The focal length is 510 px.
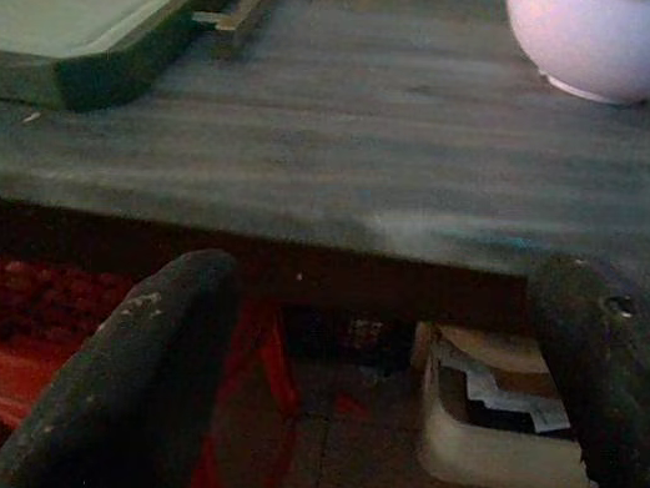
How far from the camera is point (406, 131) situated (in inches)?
8.81

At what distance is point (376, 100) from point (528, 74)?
0.10 m

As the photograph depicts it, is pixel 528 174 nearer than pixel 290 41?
Yes

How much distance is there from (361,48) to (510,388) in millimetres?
532

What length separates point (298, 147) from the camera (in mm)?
208

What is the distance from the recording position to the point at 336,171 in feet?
0.65

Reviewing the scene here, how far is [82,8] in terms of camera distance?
9.87 inches

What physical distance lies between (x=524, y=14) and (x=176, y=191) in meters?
0.20

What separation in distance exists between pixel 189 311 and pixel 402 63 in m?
0.24

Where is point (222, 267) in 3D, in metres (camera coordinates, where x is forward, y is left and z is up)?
(0.093, 0.018, -0.004)

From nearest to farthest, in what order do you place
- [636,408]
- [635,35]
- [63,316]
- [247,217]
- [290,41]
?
[636,408]
[247,217]
[635,35]
[290,41]
[63,316]

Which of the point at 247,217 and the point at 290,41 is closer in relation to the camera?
the point at 247,217

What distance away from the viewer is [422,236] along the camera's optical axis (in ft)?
0.56

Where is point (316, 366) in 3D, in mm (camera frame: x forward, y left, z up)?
(993, 16, -239)

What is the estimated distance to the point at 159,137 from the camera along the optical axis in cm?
20.7

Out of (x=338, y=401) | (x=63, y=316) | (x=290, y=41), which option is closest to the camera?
(x=290, y=41)

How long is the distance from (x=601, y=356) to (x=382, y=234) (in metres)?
0.10

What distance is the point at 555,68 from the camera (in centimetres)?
26.2

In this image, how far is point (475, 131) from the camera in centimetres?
22.9

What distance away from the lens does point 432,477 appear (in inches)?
33.22

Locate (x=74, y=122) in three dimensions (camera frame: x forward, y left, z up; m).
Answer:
(0.210, 0.100, 0.049)

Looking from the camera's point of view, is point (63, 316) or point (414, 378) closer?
point (63, 316)

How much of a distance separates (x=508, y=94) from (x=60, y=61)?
8.11 inches
